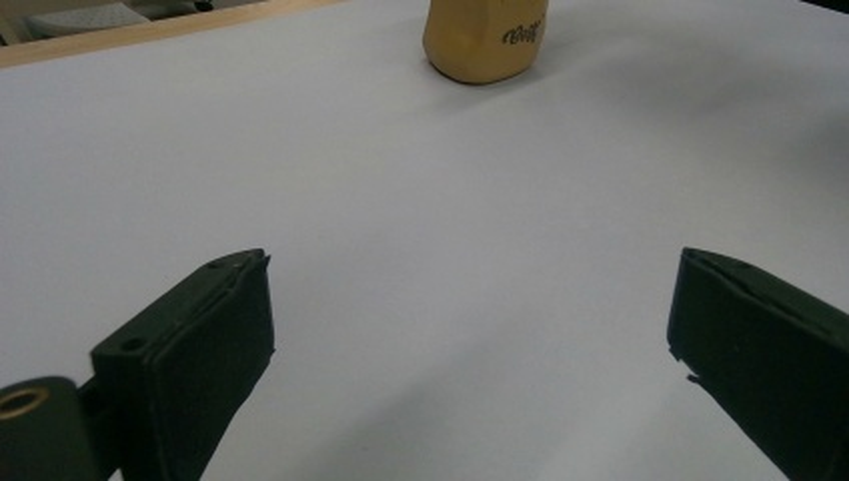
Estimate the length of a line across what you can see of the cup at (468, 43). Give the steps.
True span ~ 8.0 cm
Edge pixels: (423, 43), (539, 43)
Span in pixels = 539 - 423 = 116 px
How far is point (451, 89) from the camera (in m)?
0.29
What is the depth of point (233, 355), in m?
0.07
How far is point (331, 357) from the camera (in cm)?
15.5
